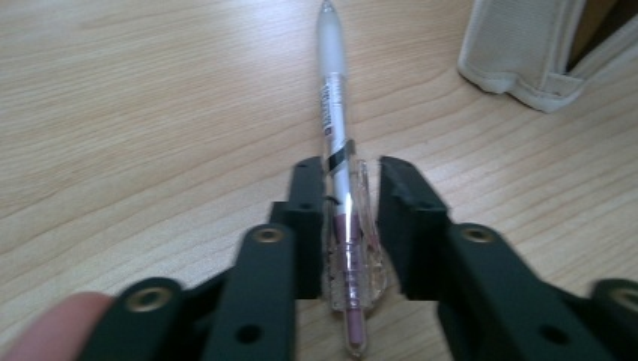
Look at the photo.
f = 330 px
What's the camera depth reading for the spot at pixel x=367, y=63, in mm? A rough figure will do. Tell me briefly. 144 millimeters or so.
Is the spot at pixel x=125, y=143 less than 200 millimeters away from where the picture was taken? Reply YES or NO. YES
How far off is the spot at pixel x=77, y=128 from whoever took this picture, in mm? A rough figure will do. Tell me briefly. About 130 millimeters from the camera.
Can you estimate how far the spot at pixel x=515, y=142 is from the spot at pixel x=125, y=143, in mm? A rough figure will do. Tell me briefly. Estimated: 150 millimeters.
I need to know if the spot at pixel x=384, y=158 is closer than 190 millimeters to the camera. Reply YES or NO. YES
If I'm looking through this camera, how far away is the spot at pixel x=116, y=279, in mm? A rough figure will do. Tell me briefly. About 103 millimeters.
